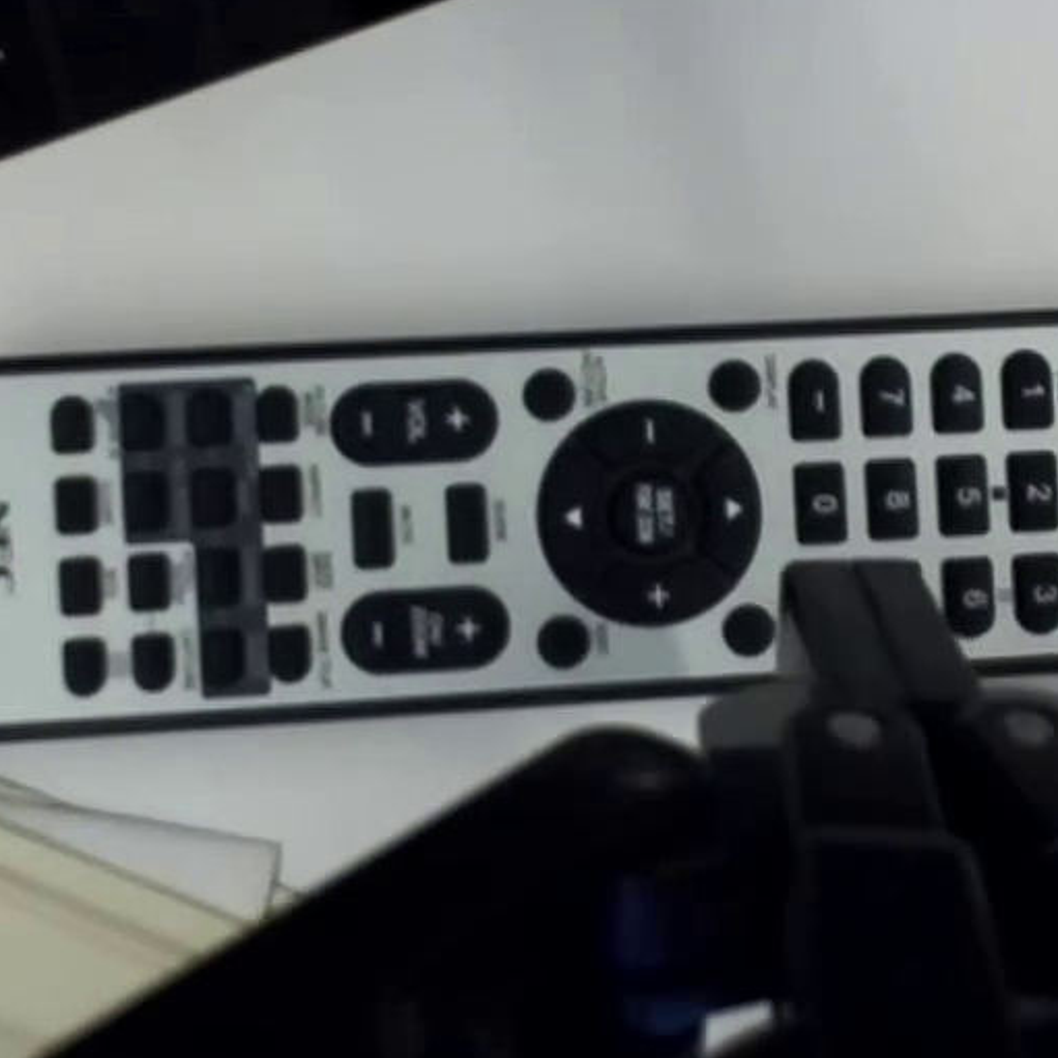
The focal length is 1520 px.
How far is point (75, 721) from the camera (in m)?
0.195
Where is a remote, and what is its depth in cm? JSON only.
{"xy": [212, 537], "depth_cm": 19.7}
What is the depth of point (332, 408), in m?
0.199
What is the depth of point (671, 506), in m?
0.204
